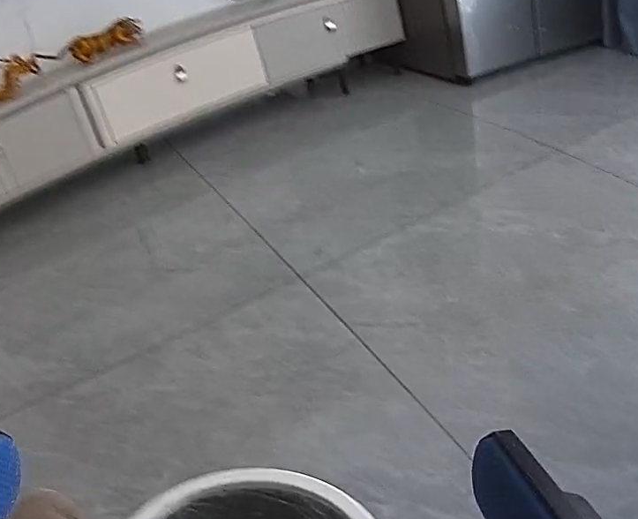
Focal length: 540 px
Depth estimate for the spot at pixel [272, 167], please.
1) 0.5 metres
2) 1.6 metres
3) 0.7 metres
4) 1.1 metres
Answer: 2
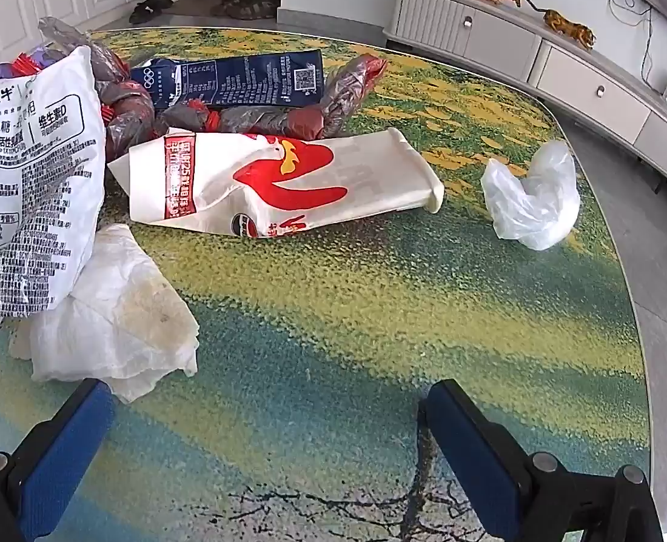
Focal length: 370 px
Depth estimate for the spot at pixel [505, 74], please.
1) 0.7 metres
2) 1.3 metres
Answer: 2
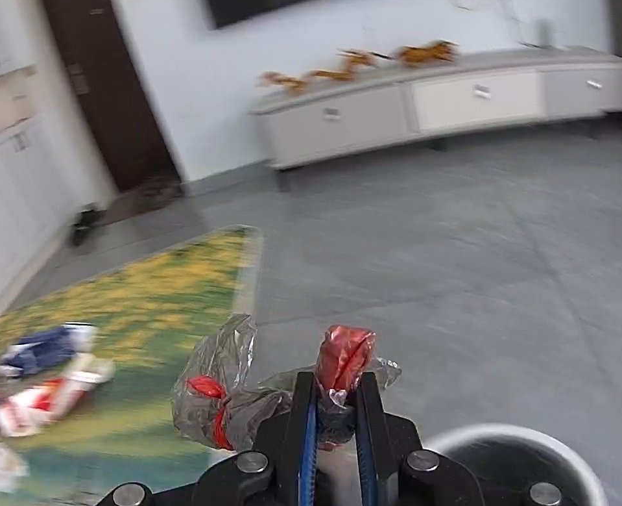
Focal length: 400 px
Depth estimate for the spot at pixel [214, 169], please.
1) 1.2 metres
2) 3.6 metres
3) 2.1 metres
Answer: 3
